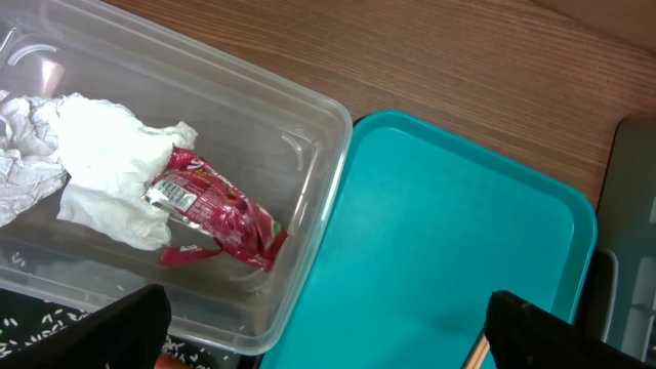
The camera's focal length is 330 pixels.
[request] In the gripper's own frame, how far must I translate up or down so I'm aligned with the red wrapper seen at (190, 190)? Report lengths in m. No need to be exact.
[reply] 0.04 meters down
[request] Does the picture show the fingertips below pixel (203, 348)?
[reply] No
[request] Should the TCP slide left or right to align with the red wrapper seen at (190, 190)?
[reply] Left
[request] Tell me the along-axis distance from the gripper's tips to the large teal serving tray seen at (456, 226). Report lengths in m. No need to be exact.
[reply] 0.23 meters
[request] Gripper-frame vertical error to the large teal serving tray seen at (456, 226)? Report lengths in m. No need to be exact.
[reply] 0.12 meters down
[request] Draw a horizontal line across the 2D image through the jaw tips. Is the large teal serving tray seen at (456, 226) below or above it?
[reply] Above
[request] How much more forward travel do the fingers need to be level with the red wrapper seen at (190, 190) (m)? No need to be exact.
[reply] 0.15 meters
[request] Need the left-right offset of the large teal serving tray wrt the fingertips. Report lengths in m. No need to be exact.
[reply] 0.14 meters to the right
